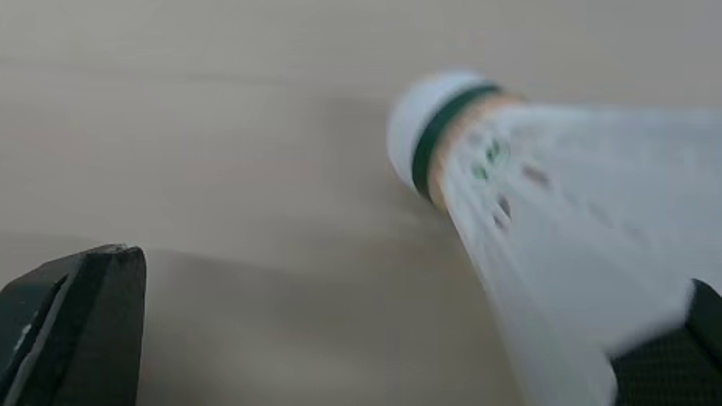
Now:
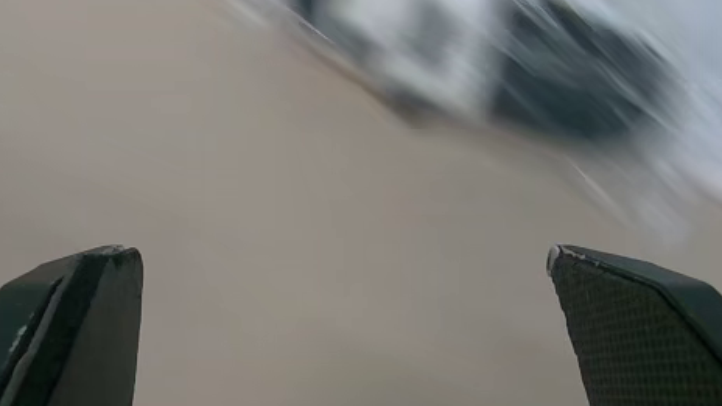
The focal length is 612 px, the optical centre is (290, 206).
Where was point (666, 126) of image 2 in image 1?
out of view
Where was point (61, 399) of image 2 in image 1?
on the gripper
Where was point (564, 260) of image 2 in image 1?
on the gripper
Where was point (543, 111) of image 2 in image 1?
out of view
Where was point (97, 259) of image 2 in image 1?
on the gripper
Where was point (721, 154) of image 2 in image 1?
out of view
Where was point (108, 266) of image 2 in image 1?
on the gripper
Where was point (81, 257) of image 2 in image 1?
on the gripper
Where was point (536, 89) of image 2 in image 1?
out of view
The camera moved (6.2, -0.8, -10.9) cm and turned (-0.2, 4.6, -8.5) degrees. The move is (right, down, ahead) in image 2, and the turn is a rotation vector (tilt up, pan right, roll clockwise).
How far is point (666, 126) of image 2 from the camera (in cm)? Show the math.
Match in image 1: out of view, so can't triangulate
Depth by eye: about 35.3 cm
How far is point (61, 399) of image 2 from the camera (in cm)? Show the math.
Match in image 1: it moves with the camera, so can't triangulate
Depth by eye: about 6.4 cm
